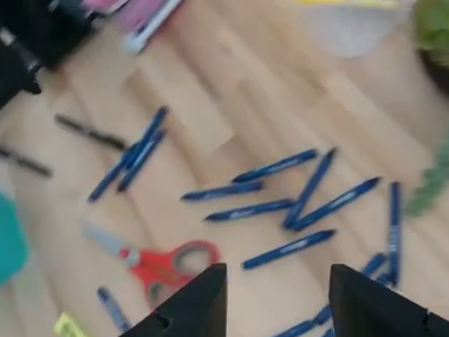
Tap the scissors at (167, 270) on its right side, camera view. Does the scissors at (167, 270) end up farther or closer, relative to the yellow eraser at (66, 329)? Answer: closer
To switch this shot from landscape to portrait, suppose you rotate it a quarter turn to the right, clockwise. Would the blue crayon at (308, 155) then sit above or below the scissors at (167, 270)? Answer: below
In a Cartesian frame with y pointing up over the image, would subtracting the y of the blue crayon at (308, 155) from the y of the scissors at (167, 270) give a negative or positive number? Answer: negative
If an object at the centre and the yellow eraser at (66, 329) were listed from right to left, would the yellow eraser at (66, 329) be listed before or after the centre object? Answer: after
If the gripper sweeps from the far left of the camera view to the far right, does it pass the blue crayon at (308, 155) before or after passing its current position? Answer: after
